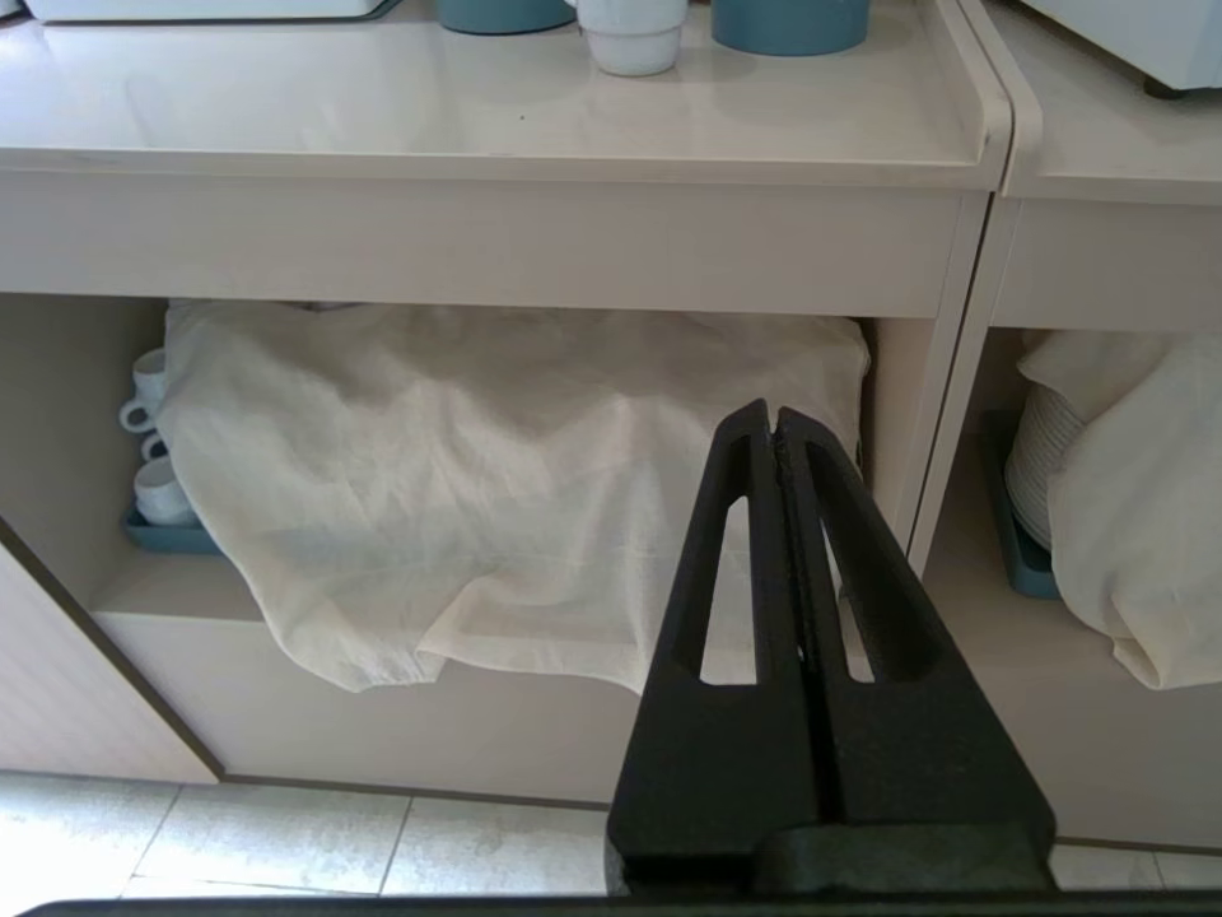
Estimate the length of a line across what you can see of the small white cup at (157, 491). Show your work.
Physical size: about 7.0 cm
Edge pixels: (145, 465), (173, 526)
Size in pixels = sqrt((173 - 145)^2 + (526 - 465)^2) = 67 px
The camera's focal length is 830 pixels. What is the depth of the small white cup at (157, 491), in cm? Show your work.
Depth = focal length * physical size / size in pixels = 830 * 7.0 / 67 = 86.7 cm
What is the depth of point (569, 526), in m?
0.776
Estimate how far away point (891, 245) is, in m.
0.486
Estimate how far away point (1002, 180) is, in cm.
45.0
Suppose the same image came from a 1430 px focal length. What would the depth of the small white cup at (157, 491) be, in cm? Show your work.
Depth = focal length * physical size / size in pixels = 1430 * 7.0 / 67 = 149.4 cm
